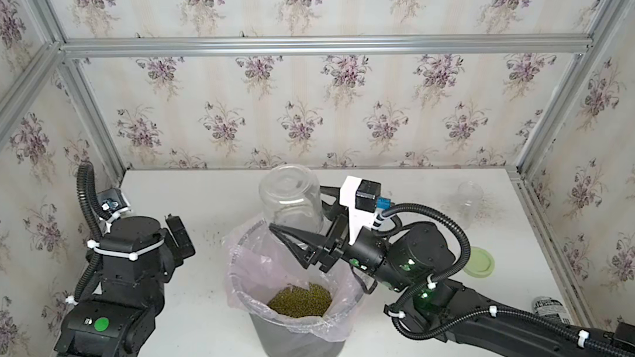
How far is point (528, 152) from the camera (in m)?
1.231
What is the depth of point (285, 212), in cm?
65.3
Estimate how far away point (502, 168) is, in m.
1.271
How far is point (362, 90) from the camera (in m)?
1.094
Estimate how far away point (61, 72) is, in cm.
97.6
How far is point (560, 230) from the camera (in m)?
1.152
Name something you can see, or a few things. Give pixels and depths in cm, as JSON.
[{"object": "green mung beans pile", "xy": [310, 300], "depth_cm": 92.5}]
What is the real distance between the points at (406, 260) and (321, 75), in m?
0.665
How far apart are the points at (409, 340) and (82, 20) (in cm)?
93.3
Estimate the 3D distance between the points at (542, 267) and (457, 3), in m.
0.648
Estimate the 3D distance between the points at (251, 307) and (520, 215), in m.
0.810
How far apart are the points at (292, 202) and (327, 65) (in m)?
0.603
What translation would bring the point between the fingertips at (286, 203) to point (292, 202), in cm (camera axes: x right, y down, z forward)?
1.0, -0.1, -6.0
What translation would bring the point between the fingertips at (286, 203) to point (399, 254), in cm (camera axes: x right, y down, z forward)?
14.7, 6.6, -6.6
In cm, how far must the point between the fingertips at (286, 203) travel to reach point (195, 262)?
17.8
